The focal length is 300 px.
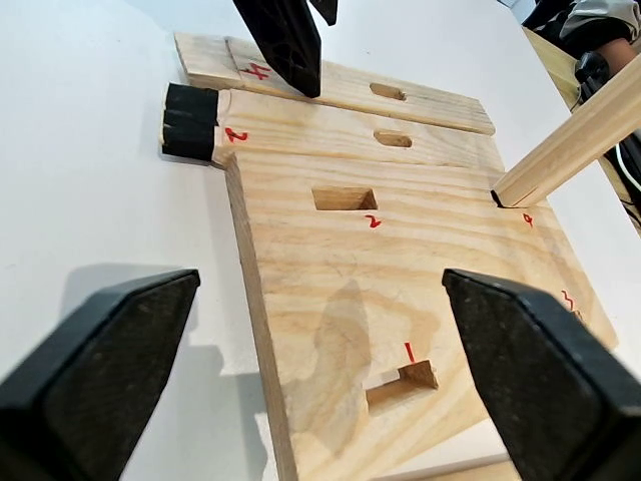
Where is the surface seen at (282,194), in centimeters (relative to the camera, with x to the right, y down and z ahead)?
(-1.7, -2.9, 14.1)

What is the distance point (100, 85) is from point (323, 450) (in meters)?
0.19

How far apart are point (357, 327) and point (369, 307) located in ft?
0.04

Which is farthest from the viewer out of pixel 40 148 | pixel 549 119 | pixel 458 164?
pixel 549 119

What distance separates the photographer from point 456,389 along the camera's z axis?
134mm

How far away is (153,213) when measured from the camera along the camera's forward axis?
0.14 metres

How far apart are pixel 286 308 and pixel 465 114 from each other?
0.23 metres

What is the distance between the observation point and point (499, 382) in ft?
0.23

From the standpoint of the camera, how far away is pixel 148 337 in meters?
0.07

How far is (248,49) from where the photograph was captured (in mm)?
173

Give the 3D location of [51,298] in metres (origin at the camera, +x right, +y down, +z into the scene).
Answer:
(-0.097, 0.014, 0.110)

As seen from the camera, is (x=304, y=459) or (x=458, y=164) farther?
(x=458, y=164)

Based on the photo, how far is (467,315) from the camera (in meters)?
0.09

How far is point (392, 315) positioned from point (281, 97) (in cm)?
13.0

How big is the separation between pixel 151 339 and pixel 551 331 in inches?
3.38

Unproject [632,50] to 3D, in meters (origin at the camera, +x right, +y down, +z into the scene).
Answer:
(0.721, -0.479, 0.675)

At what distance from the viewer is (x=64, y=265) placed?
0.379ft

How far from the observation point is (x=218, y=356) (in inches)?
4.88

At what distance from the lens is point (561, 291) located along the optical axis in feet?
0.65

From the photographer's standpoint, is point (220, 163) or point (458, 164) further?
point (458, 164)

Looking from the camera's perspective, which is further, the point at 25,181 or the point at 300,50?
the point at 300,50

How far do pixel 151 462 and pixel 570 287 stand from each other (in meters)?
0.25

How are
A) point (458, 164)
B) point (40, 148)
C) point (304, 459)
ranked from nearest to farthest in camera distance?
point (304, 459) → point (40, 148) → point (458, 164)
